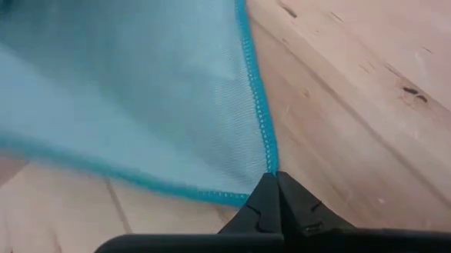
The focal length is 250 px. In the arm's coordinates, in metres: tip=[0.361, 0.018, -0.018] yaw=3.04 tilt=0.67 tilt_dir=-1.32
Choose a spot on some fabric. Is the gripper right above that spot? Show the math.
Fabric: pixel (134, 101)
Where the gripper would land: (270, 181)
Offset right in the image: about -0.075 m
Offset up in the image: about 0.046 m
Image right, in the arm's axes = (cos(yaw), sin(yaw)) = (cos(3.04), sin(3.04)) = (-0.995, 0.101)
Image up, in the arm's axes = (-sin(yaw), cos(yaw)) = (-0.101, -0.995)
Move = offset right * image right + offset up * image up = -0.075 * (-0.995, 0.101) + 0.046 * (-0.101, -0.995) = (0.070, -0.053) m
Goal = tip + move = (0.361, 0.018) + (0.070, -0.053) = (0.431, -0.035) m
Length of the move = sqrt(0.070^2 + (-0.053)^2) = 0.088 m
Lined up (within 0.02 m)? 0.088 >= 0.02, so no
